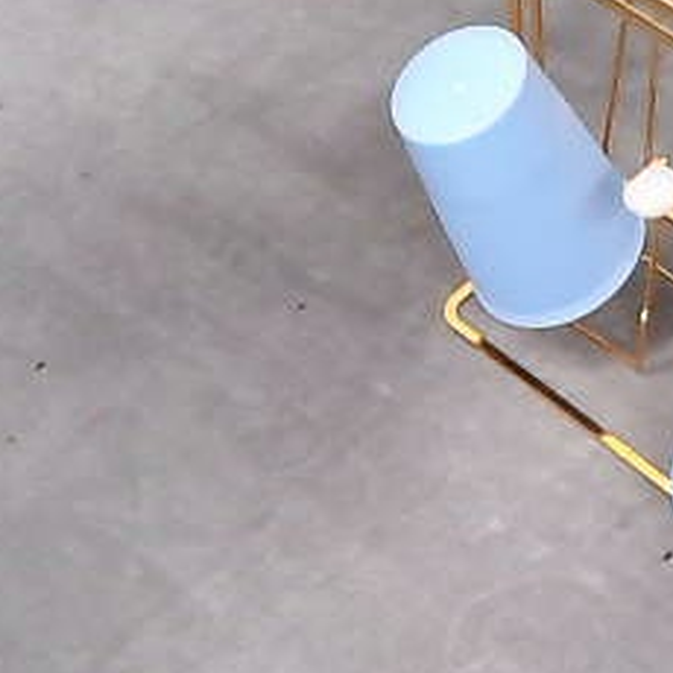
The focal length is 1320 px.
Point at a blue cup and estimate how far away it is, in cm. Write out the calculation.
Pixel: (525, 191)
Opposite edges: (437, 215), (589, 135)
Apparent size = √((589 − 437)² + (215 − 135)²) = 172 px
Real size ≈ 6.3 cm
Distance from the camera = focal length × real size ÷ apparent size = 1320 × 6.3 ÷ 172 = 48.3 cm
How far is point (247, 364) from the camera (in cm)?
60.2
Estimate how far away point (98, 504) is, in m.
0.562
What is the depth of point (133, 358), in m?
0.604
